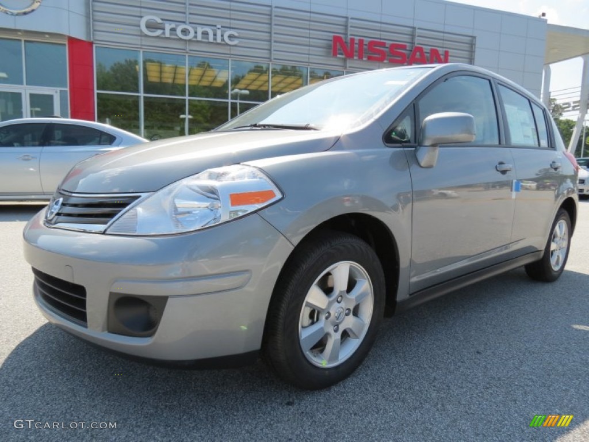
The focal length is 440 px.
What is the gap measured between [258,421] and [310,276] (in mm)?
623

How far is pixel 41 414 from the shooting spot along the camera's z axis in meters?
1.79

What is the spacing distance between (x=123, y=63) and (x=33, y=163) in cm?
734

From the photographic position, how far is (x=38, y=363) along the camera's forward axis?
2.19 m

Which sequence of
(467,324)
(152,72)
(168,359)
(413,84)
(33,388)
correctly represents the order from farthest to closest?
(152,72) > (467,324) > (413,84) > (33,388) > (168,359)

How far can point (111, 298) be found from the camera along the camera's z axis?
1638 millimetres

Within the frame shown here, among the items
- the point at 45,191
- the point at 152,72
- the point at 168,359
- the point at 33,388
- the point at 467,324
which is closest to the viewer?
the point at 168,359

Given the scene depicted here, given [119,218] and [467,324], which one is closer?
[119,218]

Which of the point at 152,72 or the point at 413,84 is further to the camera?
the point at 152,72

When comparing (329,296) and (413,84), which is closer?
(329,296)

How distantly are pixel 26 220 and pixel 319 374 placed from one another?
602cm

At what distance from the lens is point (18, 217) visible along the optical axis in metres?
6.68

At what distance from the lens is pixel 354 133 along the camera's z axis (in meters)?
2.12

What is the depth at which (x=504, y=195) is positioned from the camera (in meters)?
2.91

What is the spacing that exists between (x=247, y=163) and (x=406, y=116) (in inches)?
40.8

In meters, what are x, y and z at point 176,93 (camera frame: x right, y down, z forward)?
(-3.65, -3.95, 13.63)

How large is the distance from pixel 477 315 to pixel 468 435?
1448 millimetres

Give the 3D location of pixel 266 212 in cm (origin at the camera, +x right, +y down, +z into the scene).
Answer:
(-11, -3, 169)

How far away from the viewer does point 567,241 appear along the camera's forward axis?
4.10 meters

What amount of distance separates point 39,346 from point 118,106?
12.1m

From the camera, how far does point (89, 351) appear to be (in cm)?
232

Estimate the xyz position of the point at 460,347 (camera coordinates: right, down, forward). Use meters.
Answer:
(0.96, 0.73, 2.54)

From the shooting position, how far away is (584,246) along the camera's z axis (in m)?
5.66
